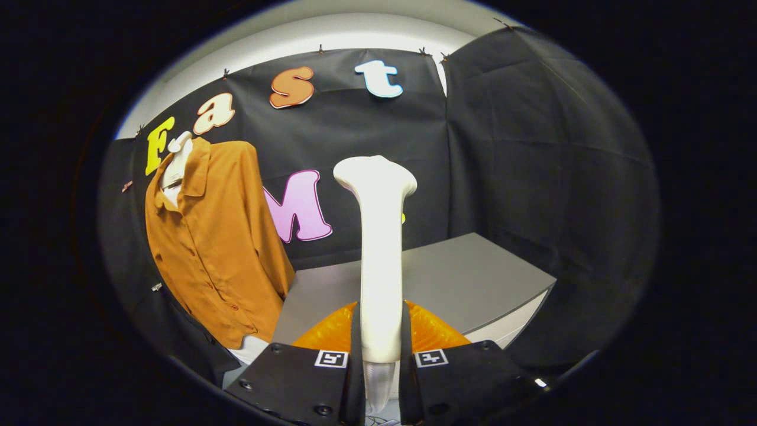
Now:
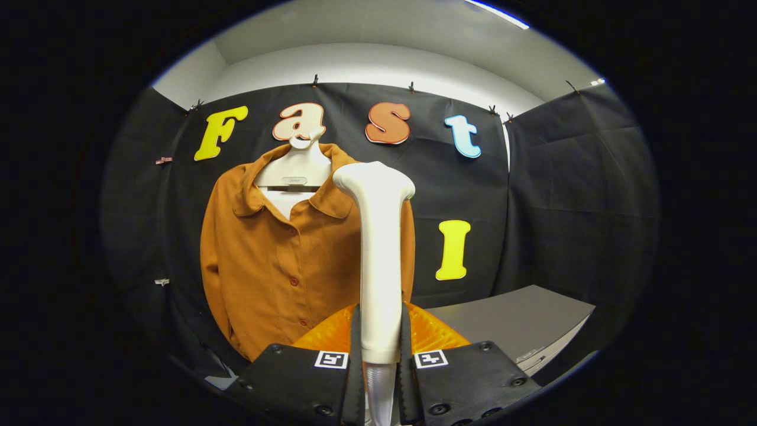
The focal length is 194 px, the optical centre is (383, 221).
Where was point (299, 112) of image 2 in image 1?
[212, 105]
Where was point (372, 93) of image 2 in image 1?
[277, 65]
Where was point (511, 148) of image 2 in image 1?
[448, 83]
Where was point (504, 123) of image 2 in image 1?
[439, 62]
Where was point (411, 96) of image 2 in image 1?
[319, 57]
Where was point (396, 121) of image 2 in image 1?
[299, 83]
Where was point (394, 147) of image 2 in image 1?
[301, 106]
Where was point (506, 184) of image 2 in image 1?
[443, 118]
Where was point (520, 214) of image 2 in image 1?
[463, 150]
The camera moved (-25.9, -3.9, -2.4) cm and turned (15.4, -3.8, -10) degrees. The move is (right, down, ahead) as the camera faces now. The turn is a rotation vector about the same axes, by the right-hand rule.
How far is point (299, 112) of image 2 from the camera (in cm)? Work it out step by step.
In image 1: (212, 105)
Lens distortion: too large to triangulate
Depth ≈ 67.5 cm
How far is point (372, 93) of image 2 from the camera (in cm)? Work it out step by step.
In image 1: (277, 65)
Lens distortion: too large to triangulate
Depth ≈ 74.5 cm
